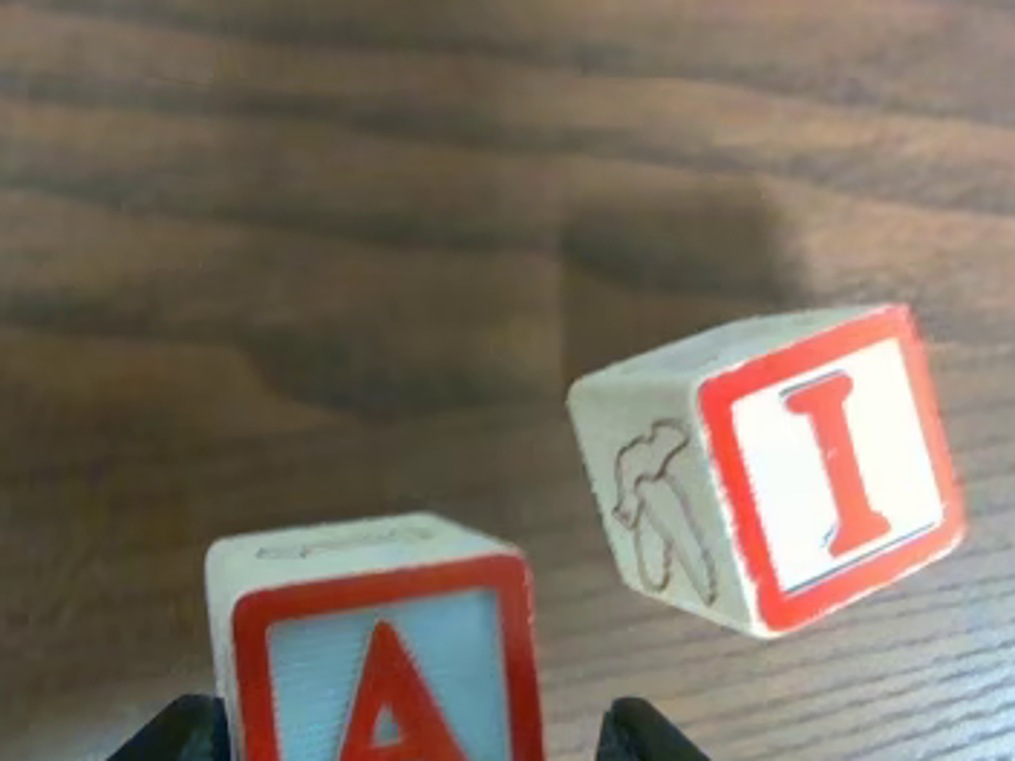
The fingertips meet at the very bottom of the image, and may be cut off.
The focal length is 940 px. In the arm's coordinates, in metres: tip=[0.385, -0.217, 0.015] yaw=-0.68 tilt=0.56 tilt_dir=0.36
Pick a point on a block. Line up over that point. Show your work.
Block: pixel (382, 716)
Spot straight below the gripper: (395, 744)
Error right in the picture: about -0.005 m
Error up in the picture: about 0.006 m
Picture right, in the arm's axes = (cos(yaw), sin(yaw)) = (cos(-0.68), sin(-0.68)) = (0.778, -0.629)
Picture up, in the arm's axes = (-sin(yaw), cos(yaw)) = (0.629, 0.778)
Move = error right * picture right + error up * picture up = -0.005 * (0.778, -0.629) + 0.006 * (0.629, 0.778) = (0.000, 0.008) m
New position = tip + move = (0.385, -0.217) + (0.000, 0.008) = (0.385, -0.209) m
Distance to move = sqrt(0.000^2 + 0.008^2) = 0.008 m
Already lined up (within 0.02 m)? 0.008 < 0.02, so yes
